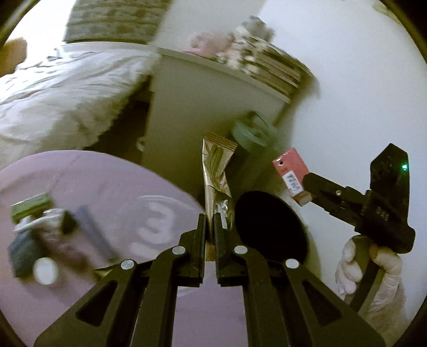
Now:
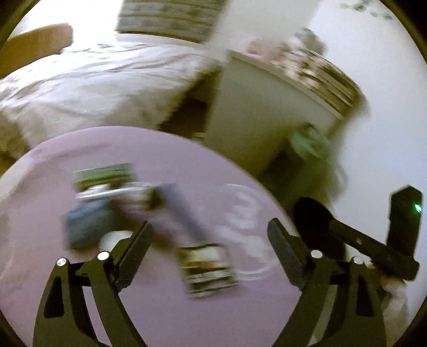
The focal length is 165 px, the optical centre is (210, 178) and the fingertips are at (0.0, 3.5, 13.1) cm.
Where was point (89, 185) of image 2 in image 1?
[20, 218]
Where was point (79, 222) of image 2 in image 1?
[15, 253]
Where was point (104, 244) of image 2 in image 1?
[35, 270]
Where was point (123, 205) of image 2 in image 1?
[43, 234]
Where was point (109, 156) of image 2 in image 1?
[35, 186]
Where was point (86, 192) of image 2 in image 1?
[19, 224]
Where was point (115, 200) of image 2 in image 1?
[36, 229]
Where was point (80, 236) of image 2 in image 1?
[18, 265]
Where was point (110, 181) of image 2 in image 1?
[33, 212]
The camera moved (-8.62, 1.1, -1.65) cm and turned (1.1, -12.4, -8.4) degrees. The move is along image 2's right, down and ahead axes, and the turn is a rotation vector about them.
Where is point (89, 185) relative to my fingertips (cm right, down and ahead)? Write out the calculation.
Match in image 1: (20, 218)
Lens distortion: too large to triangulate
Depth by eye ≈ 17.2 cm
Right of the camera ≈ -15.7 cm
Down from the camera ≈ 1.0 cm
From the fingertips = (right, down, depth) − fingertips = (-15.7, 1.0, 17.2) − (0.0, 3.5, 13.1) = (-15.7, -2.5, 4.1) cm
Between the fingers? no
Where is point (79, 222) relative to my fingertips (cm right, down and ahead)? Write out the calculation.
Match in image 1: (15, 253)
Lens distortion: too large to triangulate
Depth by eye ≈ 12.9 cm
Right of the camera ≈ -13.9 cm
Down from the camera ≈ 4.7 cm
From the fingertips = (right, down, depth) − fingertips = (-13.9, 4.7, 12.9) − (0.0, 3.5, 13.1) = (-13.9, 1.2, -0.2) cm
Between the fingers? no
